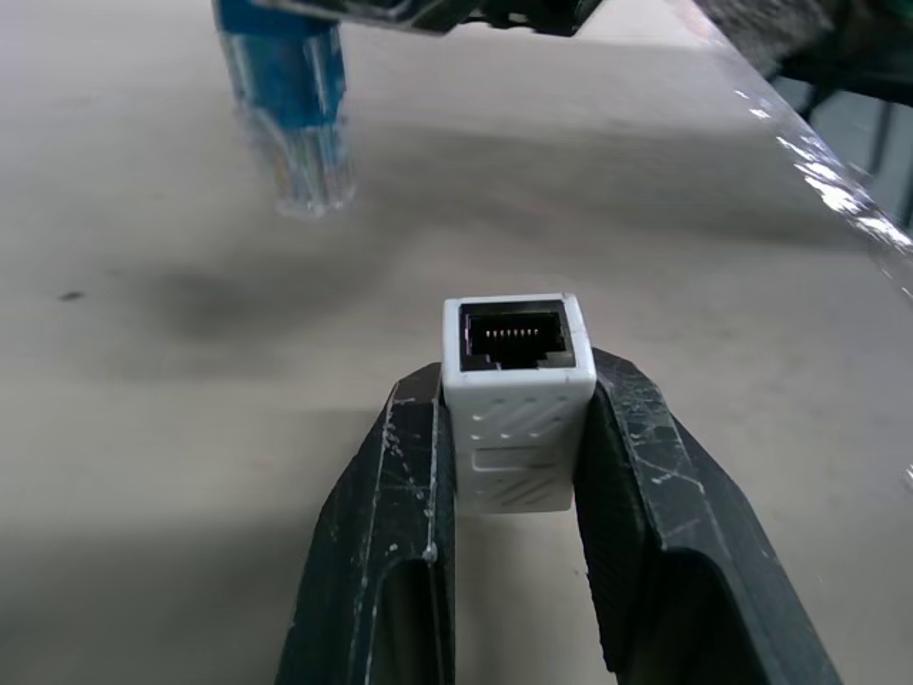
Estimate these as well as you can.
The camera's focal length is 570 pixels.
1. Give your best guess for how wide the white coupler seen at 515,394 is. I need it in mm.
19 millimetres.
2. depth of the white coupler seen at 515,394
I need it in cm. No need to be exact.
8 centimetres.
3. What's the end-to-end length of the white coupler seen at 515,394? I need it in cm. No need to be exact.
3 centimetres.
